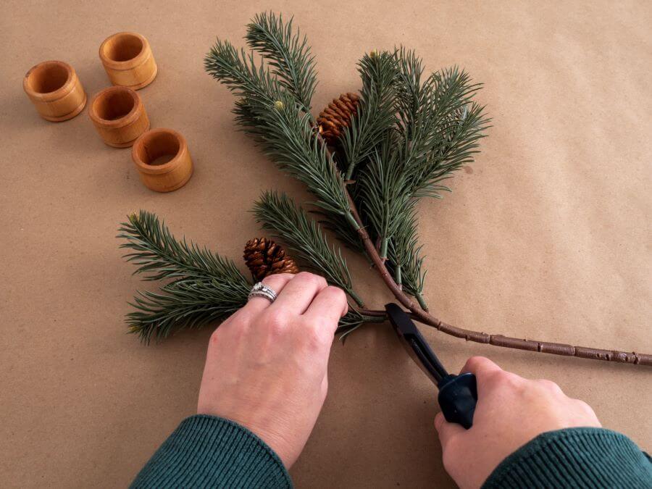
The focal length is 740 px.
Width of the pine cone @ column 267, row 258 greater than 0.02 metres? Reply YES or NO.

YES

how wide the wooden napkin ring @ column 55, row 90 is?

Approximately 0.043 metres

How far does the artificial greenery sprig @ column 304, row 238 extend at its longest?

Approximately 0.105 metres

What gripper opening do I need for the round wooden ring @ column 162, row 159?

Approximately 0.042 metres

